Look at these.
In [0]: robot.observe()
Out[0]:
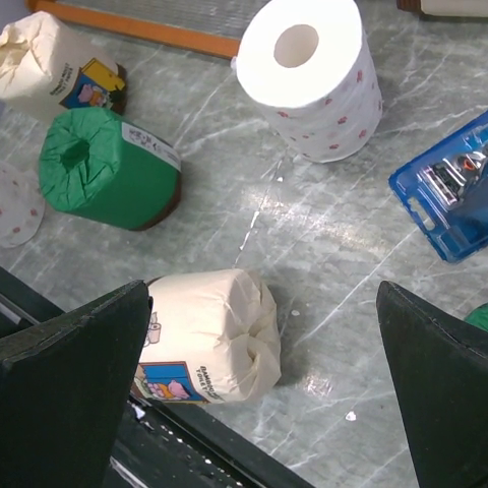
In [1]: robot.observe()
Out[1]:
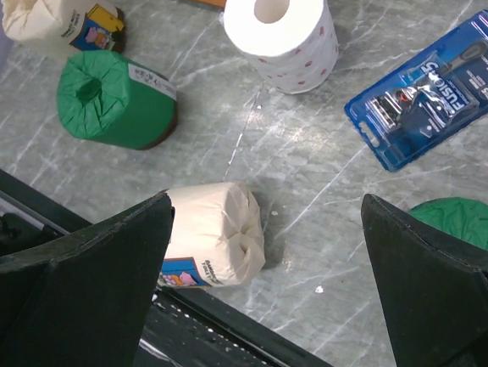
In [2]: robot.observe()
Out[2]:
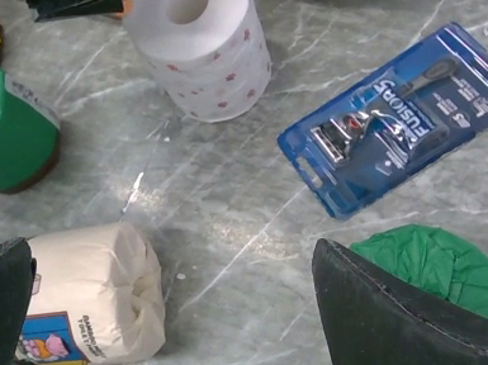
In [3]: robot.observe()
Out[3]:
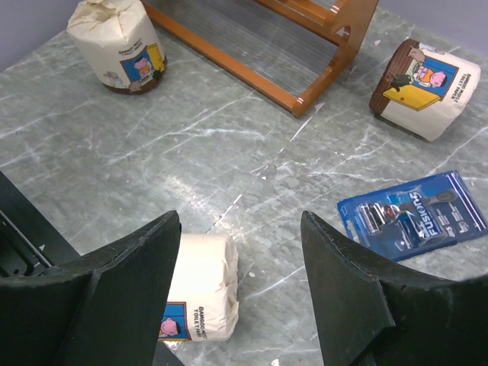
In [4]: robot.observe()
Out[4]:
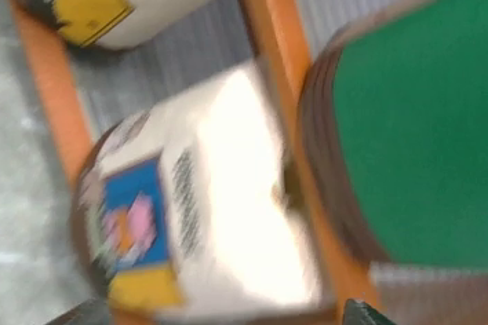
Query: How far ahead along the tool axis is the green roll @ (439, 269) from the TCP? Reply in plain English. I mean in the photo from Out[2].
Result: Approximately 7.4 centimetres.
